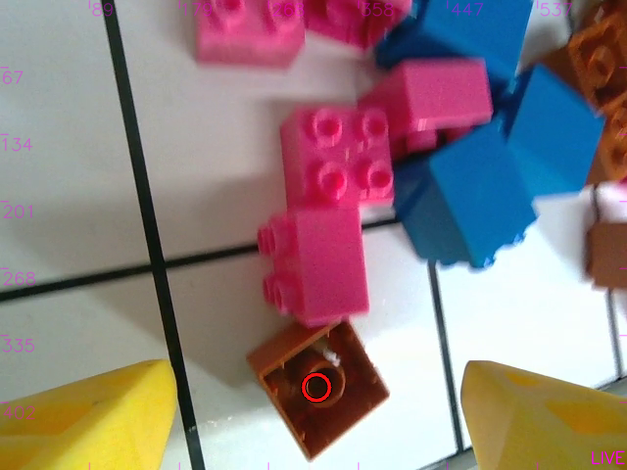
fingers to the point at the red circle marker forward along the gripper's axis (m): 0.021
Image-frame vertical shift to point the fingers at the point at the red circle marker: down
